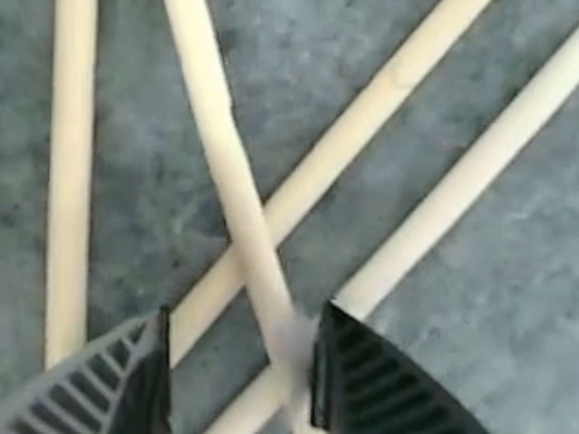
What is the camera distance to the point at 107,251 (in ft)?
0.362

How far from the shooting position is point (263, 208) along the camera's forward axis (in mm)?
109

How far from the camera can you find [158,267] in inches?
4.42

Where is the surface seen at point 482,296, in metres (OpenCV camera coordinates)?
(0.025, 0.010, 0.115)

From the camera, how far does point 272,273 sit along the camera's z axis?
11.1 cm

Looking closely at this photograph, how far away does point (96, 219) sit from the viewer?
0.108 meters

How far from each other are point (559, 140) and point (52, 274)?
0.066 metres

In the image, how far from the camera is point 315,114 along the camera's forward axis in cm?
10.7

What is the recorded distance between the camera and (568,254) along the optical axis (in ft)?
0.371

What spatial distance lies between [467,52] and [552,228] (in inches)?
1.00

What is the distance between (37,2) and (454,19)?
50 mm

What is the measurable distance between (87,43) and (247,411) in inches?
2.18

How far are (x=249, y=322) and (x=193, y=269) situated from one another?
1.0 cm

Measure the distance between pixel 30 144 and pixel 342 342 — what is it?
4.5 cm

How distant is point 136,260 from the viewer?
0.111m

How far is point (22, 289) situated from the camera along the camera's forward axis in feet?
0.358

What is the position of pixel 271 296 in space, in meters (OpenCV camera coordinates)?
(-0.002, 0.011, 0.112)

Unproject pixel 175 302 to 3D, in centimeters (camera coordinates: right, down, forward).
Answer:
(-1.6, 1.2, 11.5)
